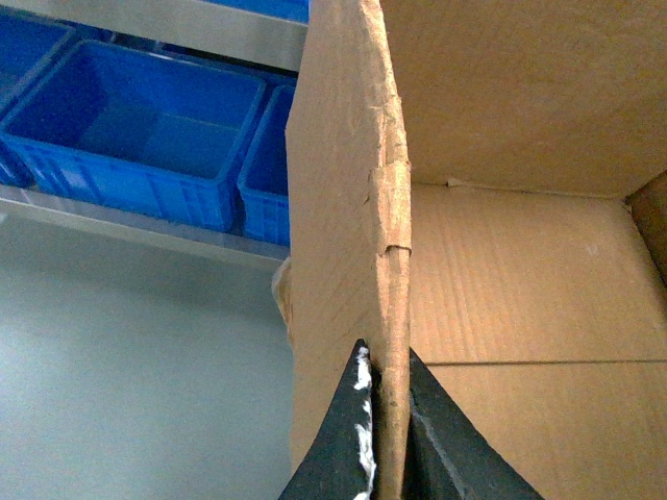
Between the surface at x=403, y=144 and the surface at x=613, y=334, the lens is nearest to the surface at x=403, y=144.
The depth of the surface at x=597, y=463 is 0.28 metres.
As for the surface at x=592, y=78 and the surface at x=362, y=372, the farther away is the surface at x=592, y=78.
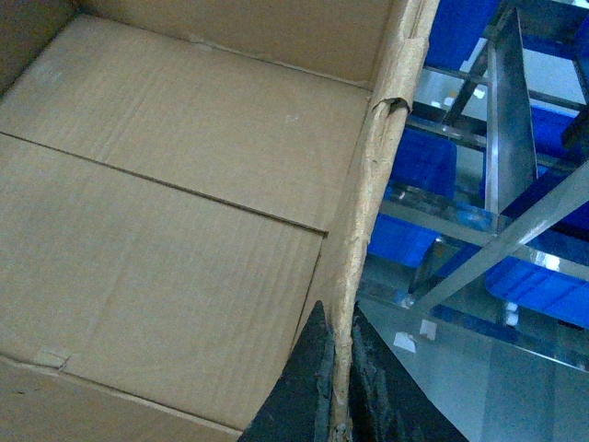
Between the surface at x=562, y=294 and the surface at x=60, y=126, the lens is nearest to the surface at x=60, y=126.
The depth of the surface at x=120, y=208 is 0.27 metres.
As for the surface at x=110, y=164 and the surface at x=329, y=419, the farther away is the surface at x=110, y=164.
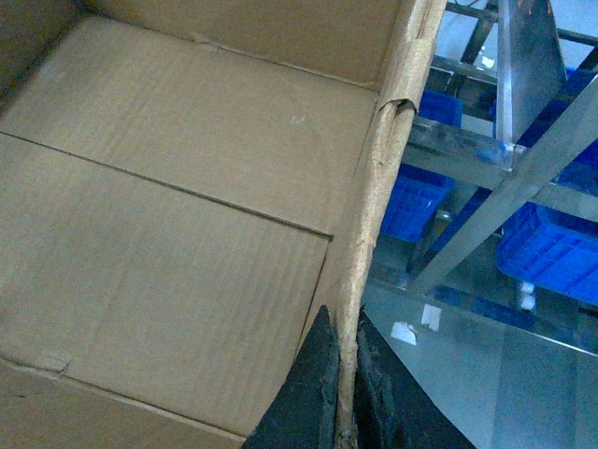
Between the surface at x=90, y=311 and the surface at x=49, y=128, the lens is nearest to the surface at x=90, y=311.
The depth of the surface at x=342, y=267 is 0.10 metres.
